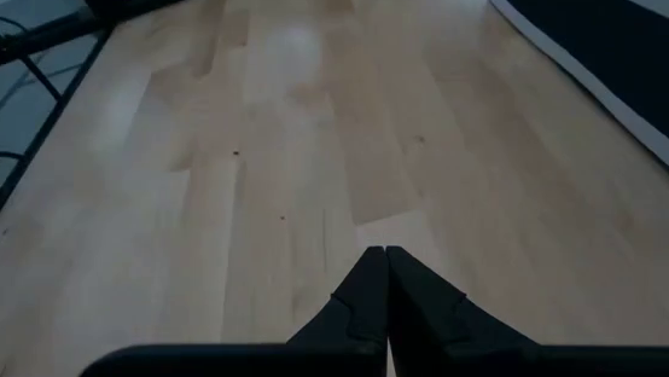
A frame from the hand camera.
Q: What's the depth of the spot at column 71, row 126 in this frame in millimetres? Just the number.
A: 463
Q: How far into the scene is the spot at column 606, row 273, counting from the camera in millimetres? Just the number.
A: 186
Q: Compute the depth of the spot at column 99, row 35 in camera coordinates. (in millimetres) Just the number.
A: 666
Q: How far back from the lens is the spot at column 591, row 110 in millimetres? Just the number.
A: 257
Q: how far the spot at column 117, row 134 from the spot at column 156, row 155
(in millimetres) Just the number.
A: 82
Q: I'd like the distance from the camera to the spot at column 117, row 134. (in millimetres) Just the number.
A: 417
Q: What depth does the camera see the spot at column 248, row 135 at in millimetres? Just the number.
A: 348
